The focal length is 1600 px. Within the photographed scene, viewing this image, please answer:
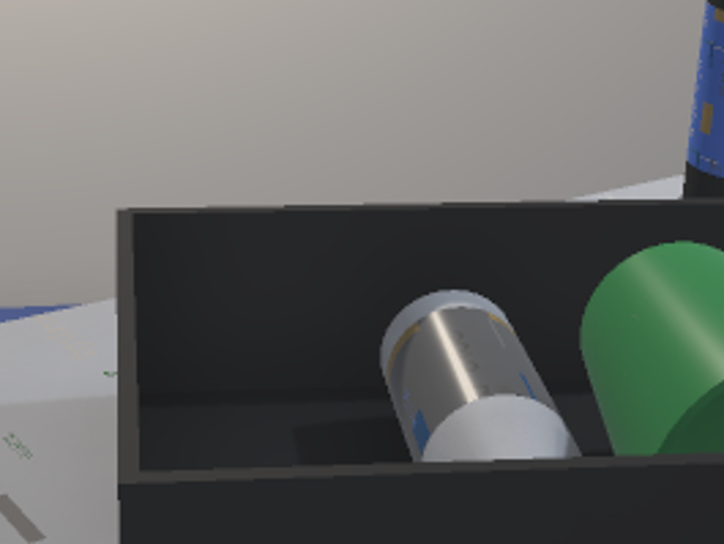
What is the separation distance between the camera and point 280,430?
577 mm

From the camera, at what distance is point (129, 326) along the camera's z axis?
1.582 ft

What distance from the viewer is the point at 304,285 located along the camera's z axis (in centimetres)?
59.3

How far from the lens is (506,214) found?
594 millimetres

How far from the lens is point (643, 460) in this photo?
41.6 cm

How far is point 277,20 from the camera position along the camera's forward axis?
278.3cm
